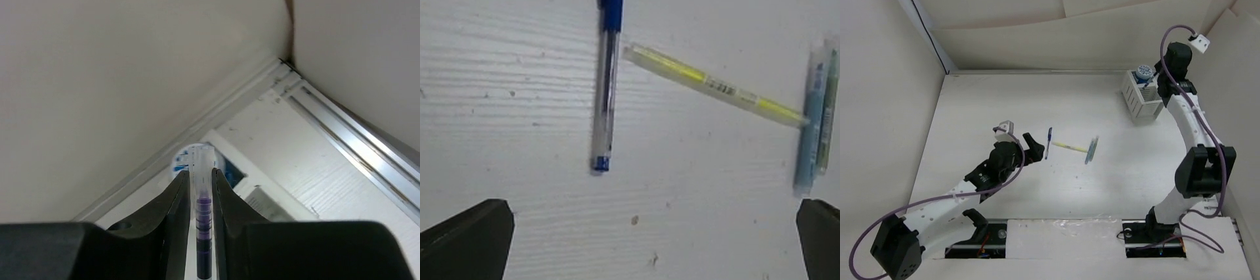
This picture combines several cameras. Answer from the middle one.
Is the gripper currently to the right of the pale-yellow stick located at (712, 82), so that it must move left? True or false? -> False.
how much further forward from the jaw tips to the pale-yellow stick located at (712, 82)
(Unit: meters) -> About 0.162 m.
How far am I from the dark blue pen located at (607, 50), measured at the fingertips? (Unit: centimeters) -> About 16.1 cm.
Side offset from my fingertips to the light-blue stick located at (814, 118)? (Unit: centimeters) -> 11.5 cm to the right.
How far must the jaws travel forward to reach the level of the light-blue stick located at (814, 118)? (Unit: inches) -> About 6.9 in.
